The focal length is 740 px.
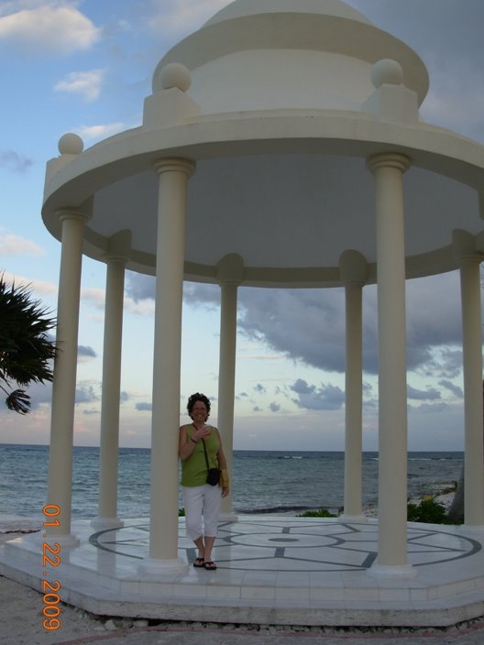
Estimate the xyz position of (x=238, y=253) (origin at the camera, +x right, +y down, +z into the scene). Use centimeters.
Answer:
(-9, -200, 2131)

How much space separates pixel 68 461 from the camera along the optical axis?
46.6ft

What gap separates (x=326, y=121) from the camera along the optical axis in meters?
11.5

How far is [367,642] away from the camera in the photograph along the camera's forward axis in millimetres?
9055

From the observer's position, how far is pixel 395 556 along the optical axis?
36.6 feet

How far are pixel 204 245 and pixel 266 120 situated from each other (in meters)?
9.39

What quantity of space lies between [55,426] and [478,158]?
9127 millimetres

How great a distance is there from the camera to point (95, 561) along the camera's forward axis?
1234 centimetres

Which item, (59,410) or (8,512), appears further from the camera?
(8,512)

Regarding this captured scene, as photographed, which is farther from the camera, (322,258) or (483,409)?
(322,258)

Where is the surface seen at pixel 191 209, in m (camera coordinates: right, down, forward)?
(-1.28, -2.85, 18.59)

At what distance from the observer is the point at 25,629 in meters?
9.70

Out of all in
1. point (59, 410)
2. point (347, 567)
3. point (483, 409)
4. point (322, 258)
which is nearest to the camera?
point (347, 567)

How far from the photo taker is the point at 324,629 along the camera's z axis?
9445 mm

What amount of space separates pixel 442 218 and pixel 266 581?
10885 millimetres

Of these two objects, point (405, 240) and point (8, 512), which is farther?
point (8, 512)

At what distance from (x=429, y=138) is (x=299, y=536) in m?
9.14

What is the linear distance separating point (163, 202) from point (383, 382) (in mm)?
4576

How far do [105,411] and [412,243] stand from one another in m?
9.22

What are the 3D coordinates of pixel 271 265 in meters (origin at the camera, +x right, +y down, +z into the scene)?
(0.90, -1.73, 22.22)

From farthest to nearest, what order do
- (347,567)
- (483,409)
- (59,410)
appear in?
(483,409) → (59,410) → (347,567)

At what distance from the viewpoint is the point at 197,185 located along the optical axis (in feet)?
56.5

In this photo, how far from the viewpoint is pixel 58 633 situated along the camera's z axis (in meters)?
9.43
